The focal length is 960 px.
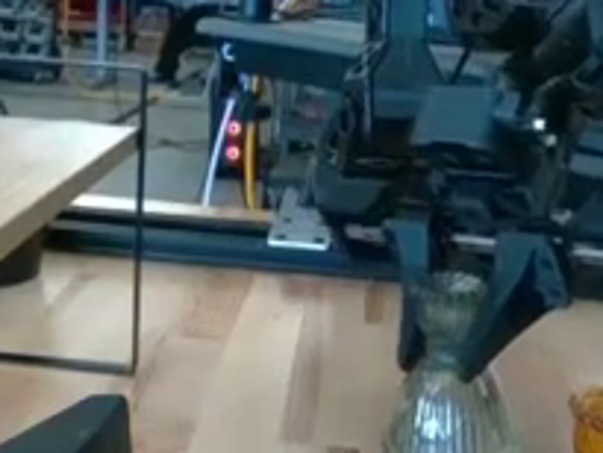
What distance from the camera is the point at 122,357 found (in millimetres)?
551

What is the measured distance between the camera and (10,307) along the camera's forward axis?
23.78 inches

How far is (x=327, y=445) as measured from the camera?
481mm

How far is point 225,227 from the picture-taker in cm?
73.5

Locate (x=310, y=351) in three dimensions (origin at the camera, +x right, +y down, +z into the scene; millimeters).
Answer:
(6, 77, 580)

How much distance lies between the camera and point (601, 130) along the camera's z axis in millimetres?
488

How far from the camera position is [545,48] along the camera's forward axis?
44.8 cm

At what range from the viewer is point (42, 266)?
669 mm

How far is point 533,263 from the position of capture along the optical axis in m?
0.44

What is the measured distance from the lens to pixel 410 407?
47.1 cm
